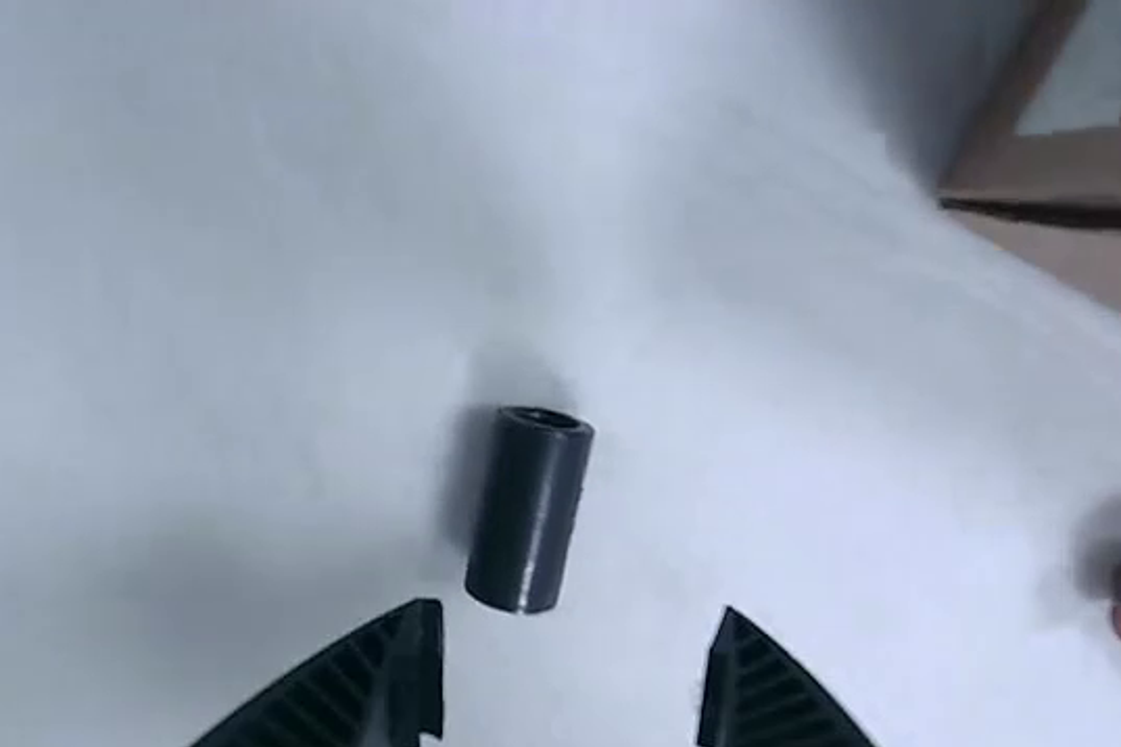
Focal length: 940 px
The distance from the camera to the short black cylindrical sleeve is 16 cm.
